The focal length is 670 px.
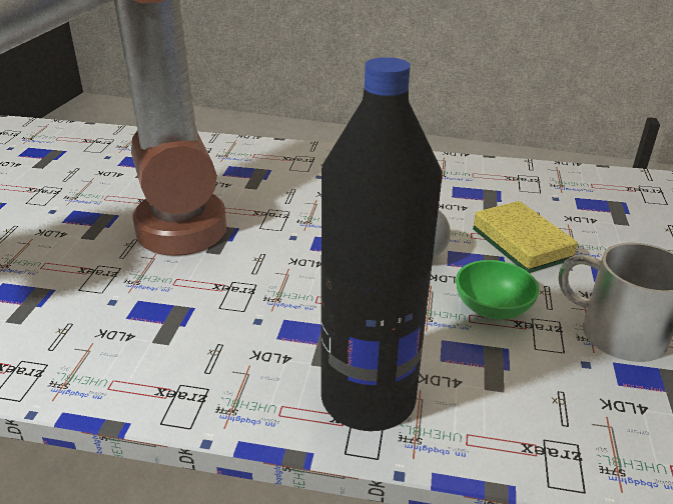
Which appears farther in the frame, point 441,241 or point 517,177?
point 517,177

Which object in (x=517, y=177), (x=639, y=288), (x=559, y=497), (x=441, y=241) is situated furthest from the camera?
(x=517, y=177)

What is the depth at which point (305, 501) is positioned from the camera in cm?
160.4

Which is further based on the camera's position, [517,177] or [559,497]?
[517,177]

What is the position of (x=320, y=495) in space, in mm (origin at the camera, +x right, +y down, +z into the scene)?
(-37, 586, 1619)

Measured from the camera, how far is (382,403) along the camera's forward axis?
571mm

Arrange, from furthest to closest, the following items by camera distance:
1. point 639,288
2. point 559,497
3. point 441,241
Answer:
1. point 441,241
2. point 639,288
3. point 559,497

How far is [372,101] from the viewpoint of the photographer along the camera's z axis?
1.484 feet

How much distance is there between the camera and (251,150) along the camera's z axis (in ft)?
3.437

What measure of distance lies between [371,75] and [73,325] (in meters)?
0.437

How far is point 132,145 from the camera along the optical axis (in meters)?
0.805

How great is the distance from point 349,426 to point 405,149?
0.263m

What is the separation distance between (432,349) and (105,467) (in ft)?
4.198

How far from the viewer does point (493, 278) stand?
2.480ft

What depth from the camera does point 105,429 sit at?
0.584 m

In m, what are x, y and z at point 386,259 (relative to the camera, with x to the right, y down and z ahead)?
(0.036, 0.005, 0.486)

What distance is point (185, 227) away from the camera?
0.794m

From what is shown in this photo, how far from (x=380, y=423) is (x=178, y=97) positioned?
0.404m

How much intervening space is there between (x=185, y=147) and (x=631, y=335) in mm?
497

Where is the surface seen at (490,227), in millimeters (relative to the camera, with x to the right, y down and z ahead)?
(187, -30, 828)

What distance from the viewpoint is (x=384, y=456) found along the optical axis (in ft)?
1.860

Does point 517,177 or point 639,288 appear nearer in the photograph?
point 639,288

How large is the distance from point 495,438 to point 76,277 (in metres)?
0.491
